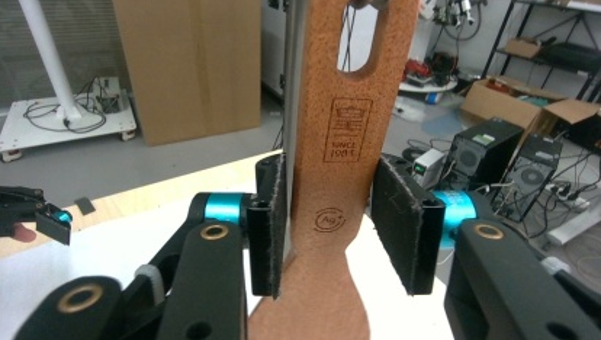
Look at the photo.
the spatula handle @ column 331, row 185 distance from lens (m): 0.09
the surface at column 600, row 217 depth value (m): 1.52
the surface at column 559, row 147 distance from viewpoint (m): 1.51
